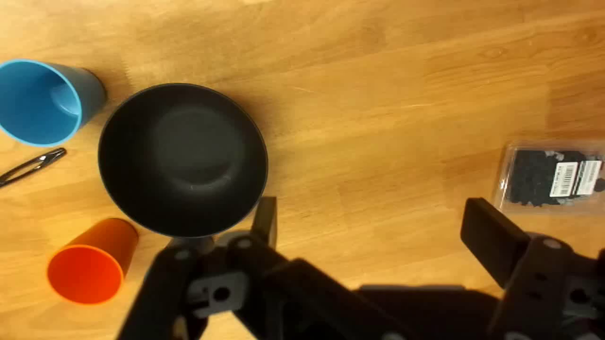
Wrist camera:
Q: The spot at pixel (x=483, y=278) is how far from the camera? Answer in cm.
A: 54.3
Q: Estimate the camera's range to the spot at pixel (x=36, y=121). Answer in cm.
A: 34.6
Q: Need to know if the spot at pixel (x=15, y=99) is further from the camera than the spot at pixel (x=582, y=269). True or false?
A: True.
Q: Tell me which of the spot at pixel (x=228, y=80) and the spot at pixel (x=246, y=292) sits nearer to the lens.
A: spot at pixel (x=246, y=292)
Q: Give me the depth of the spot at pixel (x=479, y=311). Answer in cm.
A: 8.7
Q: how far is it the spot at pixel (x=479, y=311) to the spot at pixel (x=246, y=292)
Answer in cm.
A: 7.0
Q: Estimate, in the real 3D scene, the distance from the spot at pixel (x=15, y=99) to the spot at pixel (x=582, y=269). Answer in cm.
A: 43.7
